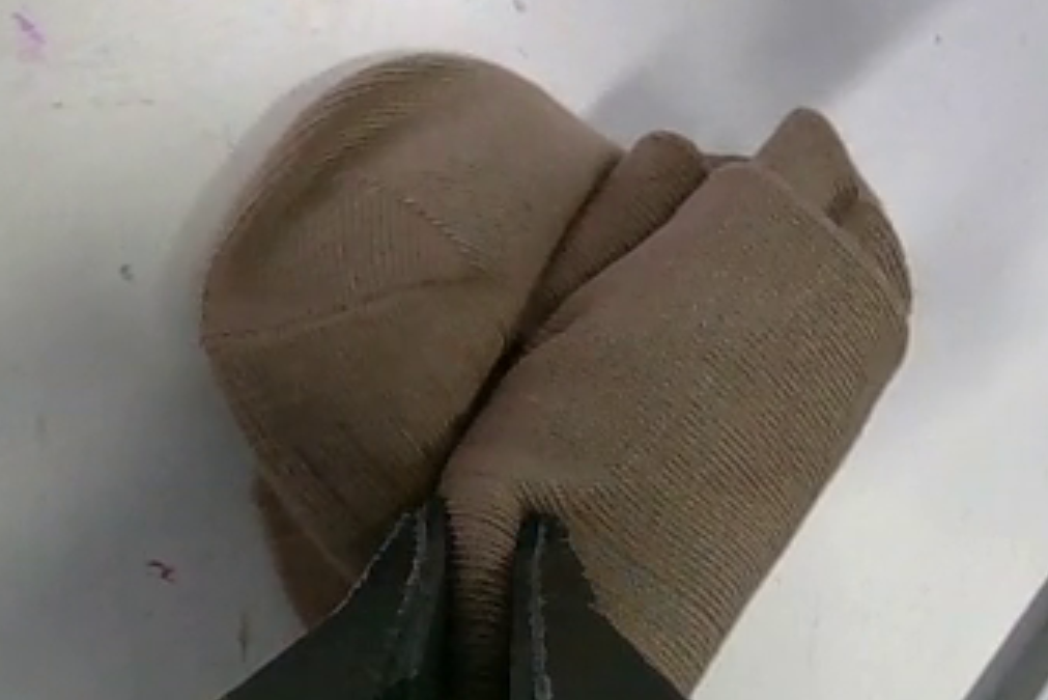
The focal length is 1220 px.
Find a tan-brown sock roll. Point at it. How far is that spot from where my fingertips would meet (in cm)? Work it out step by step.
Where the fingertips would meet: pixel (491, 541), depth: about 14.9 cm
Tan-brown sock roll: pixel (701, 387), depth: about 14.6 cm
Forward = object depth - fingertip depth = 14.6 - 14.9 = -0.3 cm
Right of the fingertips: about 2.5 cm
Down from the fingertips: about -1.9 cm
Total distance = sqrt(forward^2 + right^2 + down^2) = sqrt((-0.3)^2 + 2.5^2 + (-1.9)^2) = 3.2 cm
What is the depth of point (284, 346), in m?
0.142
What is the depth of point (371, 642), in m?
0.101
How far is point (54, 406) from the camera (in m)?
0.142
